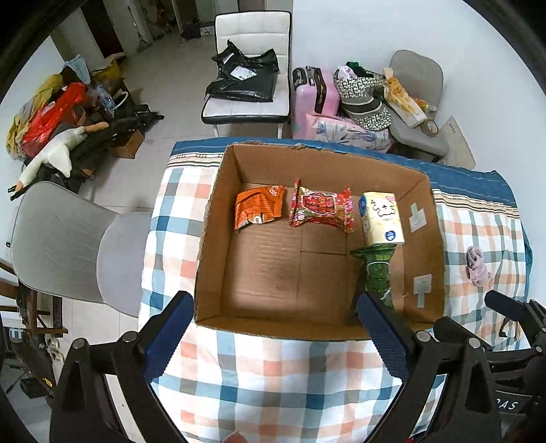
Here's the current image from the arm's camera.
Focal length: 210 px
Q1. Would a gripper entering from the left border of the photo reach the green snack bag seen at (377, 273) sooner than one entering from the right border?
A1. No.

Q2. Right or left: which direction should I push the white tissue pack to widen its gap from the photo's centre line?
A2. Right.

